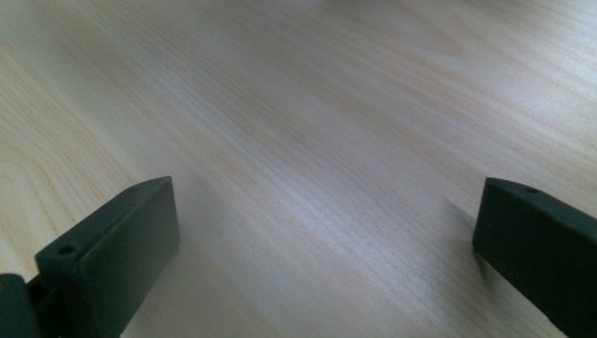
Please report the distance between the lens and the spot at (x=71, y=148).
1) 11 centimeters 2) 6 centimeters 3) 3 centimeters 4) 21 centimeters
1)

Please report the distance between the lens and the spot at (x=187, y=20).
1) 31 centimeters 2) 7 centimeters 3) 15 centimeters
3)

Please report the distance between the lens and the spot at (x=155, y=23).
1) 14 centimeters 2) 28 centimeters
1)

Please report the distance between the lens and the spot at (x=48, y=235).
1) 17 centimeters 2) 10 centimeters 3) 6 centimeters
2)

Please report the distance between the lens and the spot at (x=251, y=240).
1) 23 centimeters 2) 6 centimeters 3) 10 centimeters 4) 15 centimeters
3)

